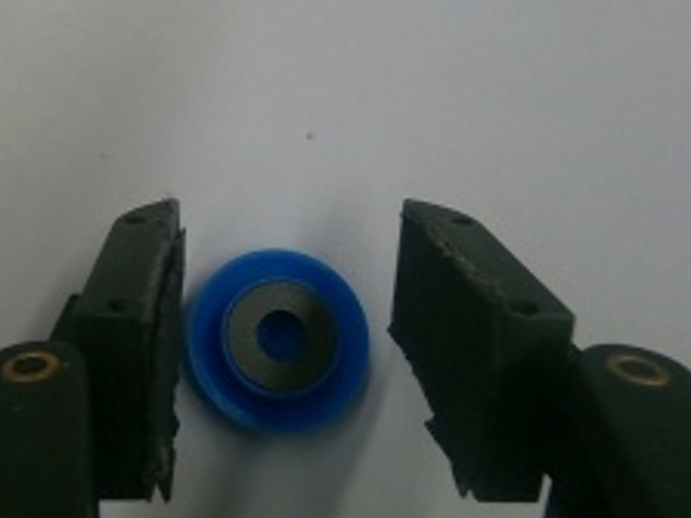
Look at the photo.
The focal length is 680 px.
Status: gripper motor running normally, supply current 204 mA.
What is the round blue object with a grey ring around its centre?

It appears to be a small wheel or roller.

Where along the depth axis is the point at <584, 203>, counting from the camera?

0.141 meters

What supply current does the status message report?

204 mA.

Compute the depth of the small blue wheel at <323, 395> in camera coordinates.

0.109 meters

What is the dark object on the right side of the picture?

It is one of the gripper's fingers.

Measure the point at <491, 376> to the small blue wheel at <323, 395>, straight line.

0.039 meters

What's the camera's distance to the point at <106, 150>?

0.120 meters

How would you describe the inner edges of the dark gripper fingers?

The inner edges are rough and jagged, with a torn appearance.

